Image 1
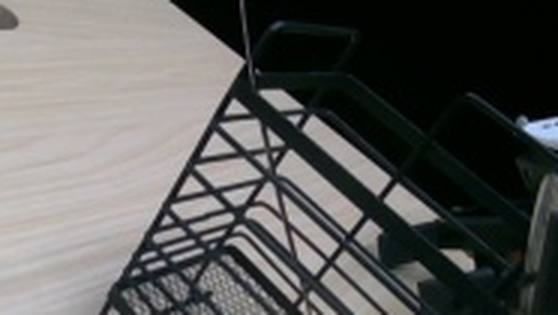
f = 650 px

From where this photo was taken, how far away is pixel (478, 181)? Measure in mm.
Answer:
251
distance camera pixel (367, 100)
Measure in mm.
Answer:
267
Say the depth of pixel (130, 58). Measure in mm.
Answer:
508
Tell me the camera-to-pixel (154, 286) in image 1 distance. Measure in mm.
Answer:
276
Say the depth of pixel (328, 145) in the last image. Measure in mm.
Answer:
564
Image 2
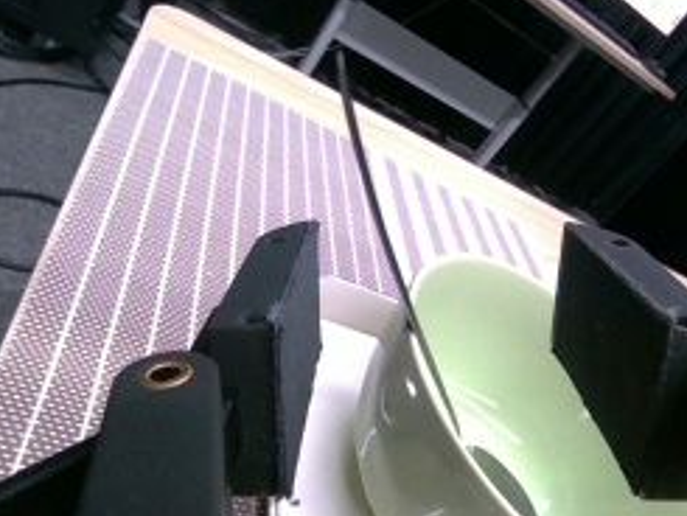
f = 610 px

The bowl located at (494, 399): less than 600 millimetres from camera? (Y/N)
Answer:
Y
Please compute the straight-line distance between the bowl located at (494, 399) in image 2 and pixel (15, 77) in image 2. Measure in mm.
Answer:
1431
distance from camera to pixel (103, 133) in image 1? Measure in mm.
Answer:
395
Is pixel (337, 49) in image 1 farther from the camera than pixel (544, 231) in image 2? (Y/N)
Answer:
Y
